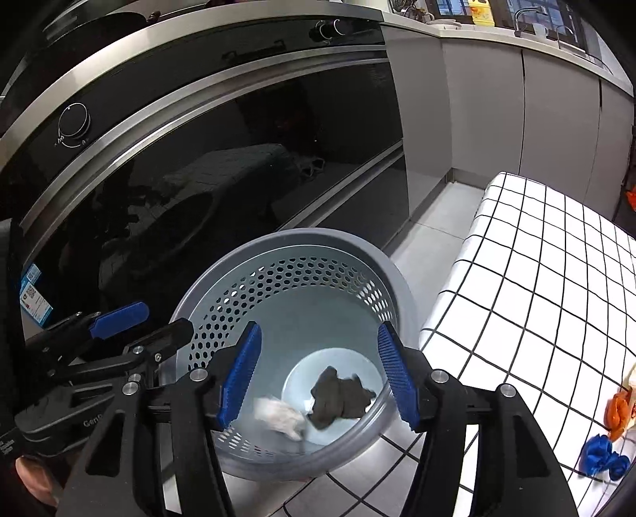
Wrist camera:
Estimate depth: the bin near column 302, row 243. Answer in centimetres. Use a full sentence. The depth of the bin near column 302, row 243 is 29.2 cm.
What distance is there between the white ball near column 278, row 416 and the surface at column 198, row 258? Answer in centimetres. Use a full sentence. Measured point to point, the white ball near column 278, row 416 and the surface at column 198, row 258 are 28.9 cm apart.
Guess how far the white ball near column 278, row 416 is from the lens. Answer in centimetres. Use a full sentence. From where the picture was taken, the white ball near column 278, row 416 is about 35.7 cm away.
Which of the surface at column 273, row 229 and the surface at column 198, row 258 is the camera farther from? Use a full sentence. Comparing the surface at column 198, row 258 and the surface at column 273, row 229, the more distant object is the surface at column 273, row 229.
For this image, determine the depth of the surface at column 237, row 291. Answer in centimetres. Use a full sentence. Along the camera's viewing axis, the surface at column 237, row 291 is 32.0 cm out.
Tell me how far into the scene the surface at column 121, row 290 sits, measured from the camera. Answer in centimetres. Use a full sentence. From the viewpoint of this photo, the surface at column 121, row 290 is 26.7 cm away.
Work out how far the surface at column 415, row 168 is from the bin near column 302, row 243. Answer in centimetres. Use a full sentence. As the crow flies, the surface at column 415, row 168 to the bin near column 302, row 243 is 64.3 cm.
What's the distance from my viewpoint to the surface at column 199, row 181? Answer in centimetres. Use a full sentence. The distance from the camera to the surface at column 199, row 181 is 29.9 cm.
